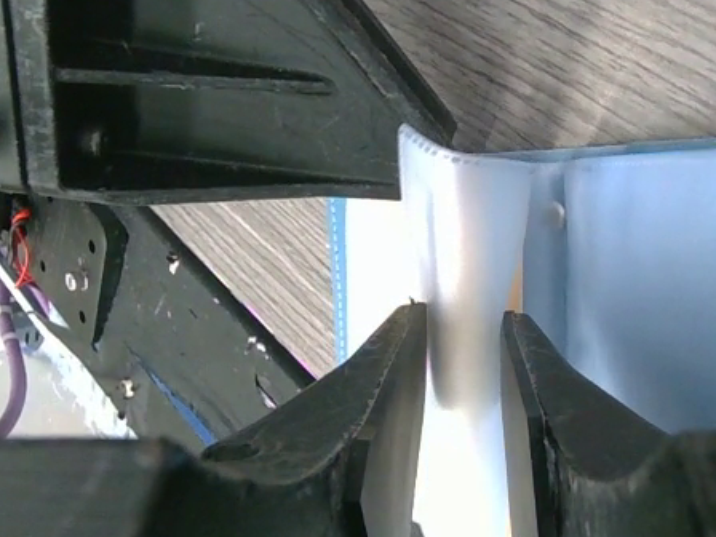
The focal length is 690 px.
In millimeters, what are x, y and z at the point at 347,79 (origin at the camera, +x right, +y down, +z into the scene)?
(-2, -37, 135)

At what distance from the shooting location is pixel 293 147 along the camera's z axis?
0.14 meters

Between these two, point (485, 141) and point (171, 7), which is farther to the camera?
point (485, 141)

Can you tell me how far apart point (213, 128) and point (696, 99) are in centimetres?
9.7

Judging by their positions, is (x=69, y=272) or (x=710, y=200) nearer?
(x=710, y=200)

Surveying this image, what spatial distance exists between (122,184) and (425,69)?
83mm

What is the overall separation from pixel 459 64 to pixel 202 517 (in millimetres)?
148

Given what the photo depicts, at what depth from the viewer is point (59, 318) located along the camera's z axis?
37.0 cm

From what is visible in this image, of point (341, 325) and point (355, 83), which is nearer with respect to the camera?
point (355, 83)

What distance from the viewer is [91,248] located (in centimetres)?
32.3

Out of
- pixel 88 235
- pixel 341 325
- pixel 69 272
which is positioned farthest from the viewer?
pixel 69 272

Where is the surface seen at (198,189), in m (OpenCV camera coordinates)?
(-0.030, -0.015, 0.140)

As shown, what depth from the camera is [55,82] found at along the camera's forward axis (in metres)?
0.12

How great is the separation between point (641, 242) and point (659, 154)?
18 millimetres

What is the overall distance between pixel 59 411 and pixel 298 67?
326 millimetres

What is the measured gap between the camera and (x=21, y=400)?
431 mm

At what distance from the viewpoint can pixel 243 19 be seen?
12.9cm

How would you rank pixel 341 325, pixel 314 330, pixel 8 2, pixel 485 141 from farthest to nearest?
pixel 314 330 → pixel 341 325 → pixel 485 141 → pixel 8 2

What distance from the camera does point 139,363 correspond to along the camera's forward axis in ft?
1.05

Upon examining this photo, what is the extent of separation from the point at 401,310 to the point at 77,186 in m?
0.06

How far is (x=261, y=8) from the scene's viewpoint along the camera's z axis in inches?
5.02

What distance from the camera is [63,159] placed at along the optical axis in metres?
0.13

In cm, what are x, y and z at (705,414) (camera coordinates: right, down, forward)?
(6.8, 2.9, 12.7)
